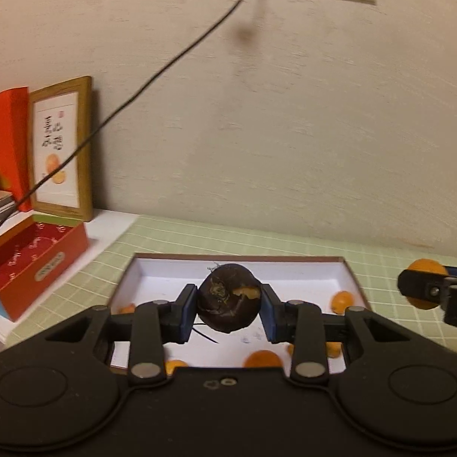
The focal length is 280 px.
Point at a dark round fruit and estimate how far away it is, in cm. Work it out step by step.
Position in the image: (228, 298)
Opposite edges: (208, 325), (251, 272)
Size in pixels = √((251 - 208)² + (325 - 272)²) = 68 px
Physical size ≈ 3.6 cm
Depth = focal length × physical size / size in pixels = 280 × 3.6 / 68 = 14.8 cm
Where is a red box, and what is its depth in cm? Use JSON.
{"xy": [29, 251], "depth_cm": 47.6}
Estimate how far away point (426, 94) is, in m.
0.388
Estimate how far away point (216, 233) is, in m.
0.554
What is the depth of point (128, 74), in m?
0.519
